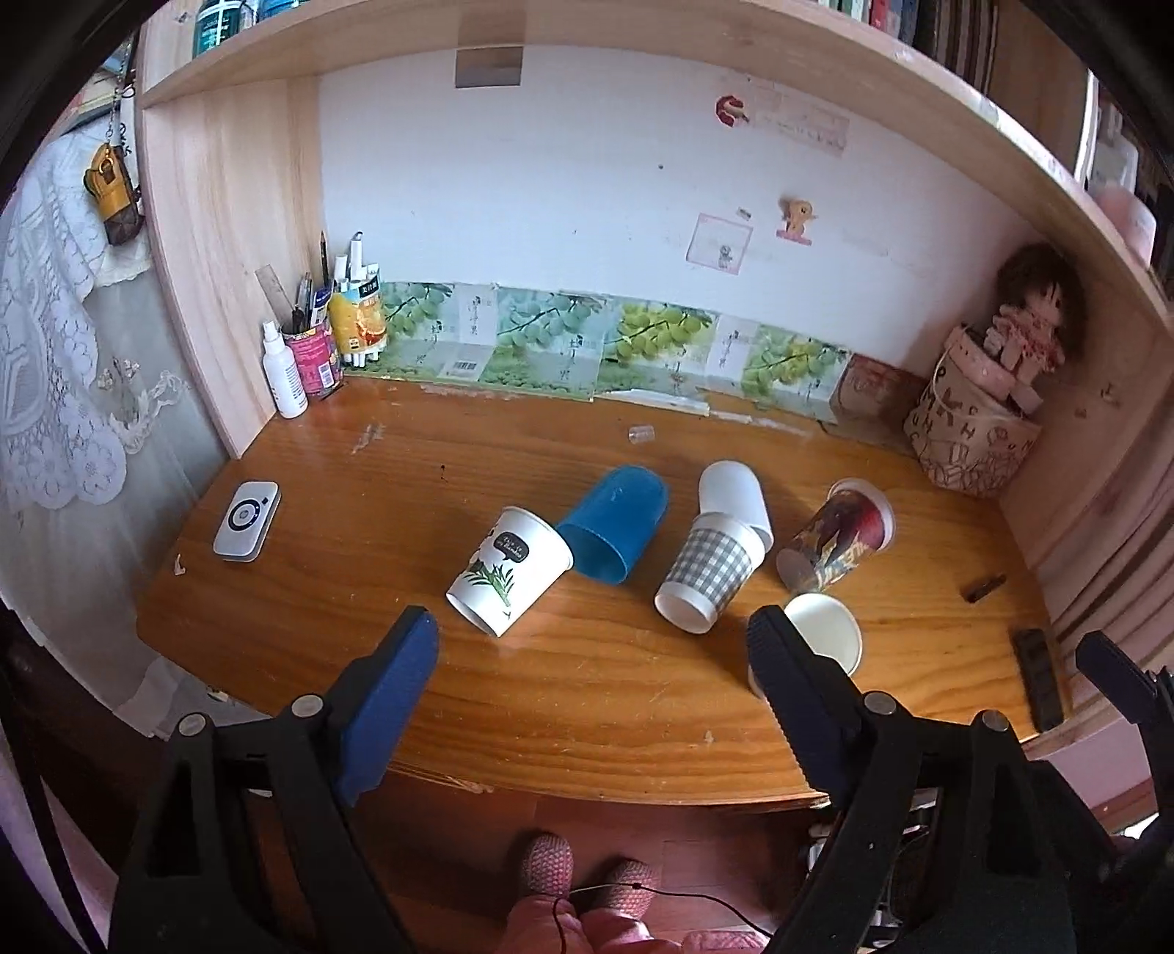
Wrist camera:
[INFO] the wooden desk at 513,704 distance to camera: 11.9 in
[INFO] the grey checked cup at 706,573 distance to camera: 13.1 in
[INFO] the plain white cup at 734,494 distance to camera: 15.6 in
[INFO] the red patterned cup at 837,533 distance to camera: 14.3 in
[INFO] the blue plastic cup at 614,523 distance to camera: 14.1 in
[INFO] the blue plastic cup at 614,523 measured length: 4.3 in
